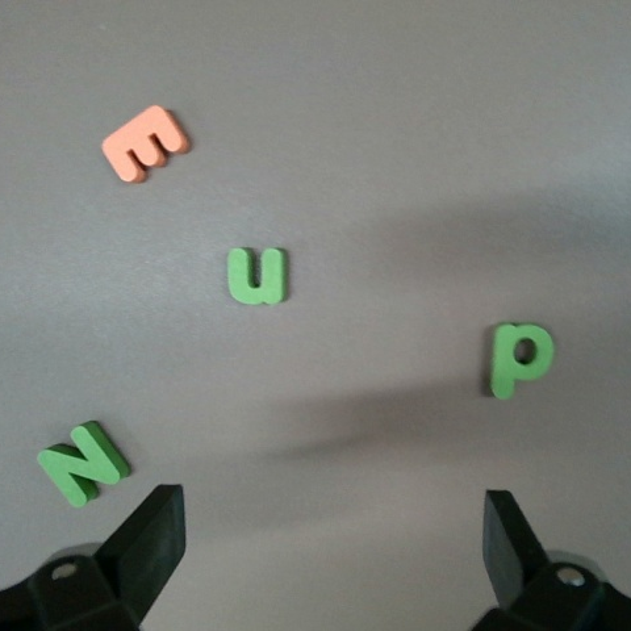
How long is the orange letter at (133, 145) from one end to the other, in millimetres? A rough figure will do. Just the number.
33

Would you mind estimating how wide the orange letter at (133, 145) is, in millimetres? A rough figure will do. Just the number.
21

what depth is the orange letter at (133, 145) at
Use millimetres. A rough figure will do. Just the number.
213

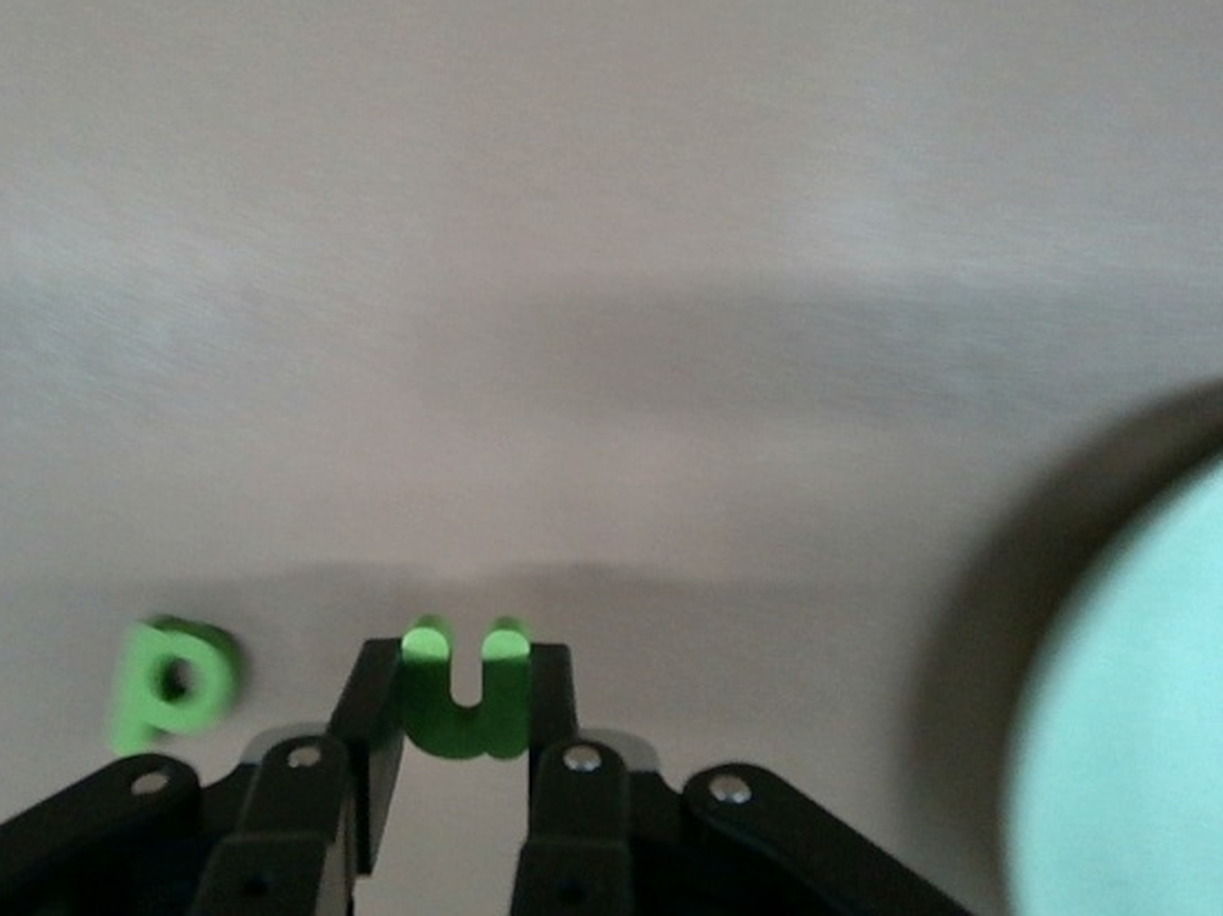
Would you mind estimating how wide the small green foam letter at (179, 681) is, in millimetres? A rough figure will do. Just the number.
27

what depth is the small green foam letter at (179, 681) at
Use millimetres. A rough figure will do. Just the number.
203

